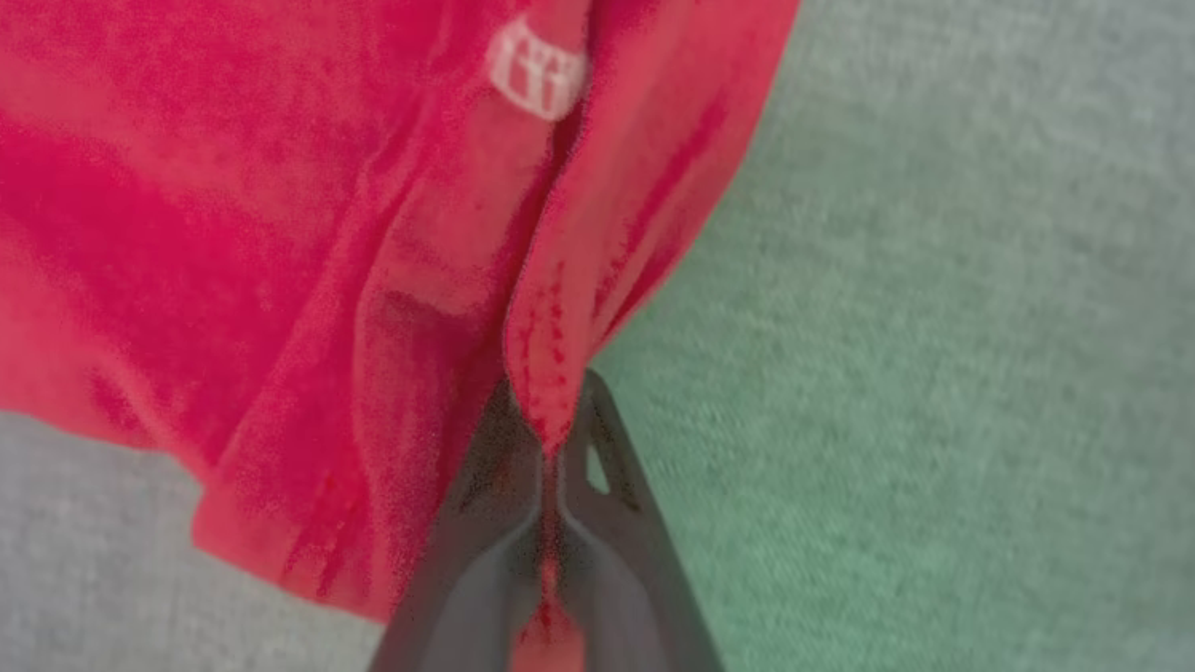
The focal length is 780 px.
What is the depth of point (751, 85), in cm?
9.3
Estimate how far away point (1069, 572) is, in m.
0.103
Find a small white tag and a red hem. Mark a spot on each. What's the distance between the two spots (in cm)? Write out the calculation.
Small white tag: at (534, 71), depth ≈ 8.3 cm
Red hem: at (548, 379), depth ≈ 8.5 cm
Gap in the image plane ≈ 3.3 cm
Depth gap = 8.5 - 8.3 = 0.2 cm
Total distance = √(gap in the image plane² + depth gap²) = √(3.3² + 0.2²) = 3.3 cm
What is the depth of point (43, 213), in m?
0.098
